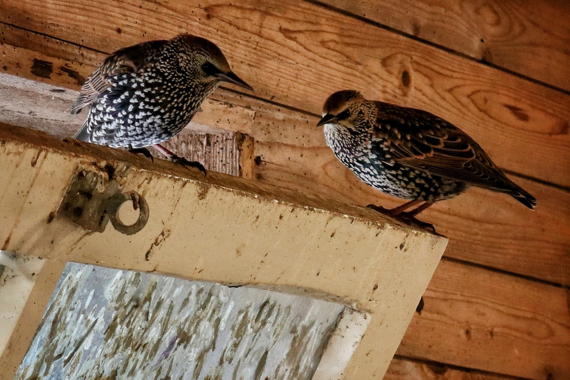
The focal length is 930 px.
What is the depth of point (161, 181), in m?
0.541
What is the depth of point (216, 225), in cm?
56.4
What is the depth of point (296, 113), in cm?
82.9
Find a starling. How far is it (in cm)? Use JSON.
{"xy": [409, 153], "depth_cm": 76.4}
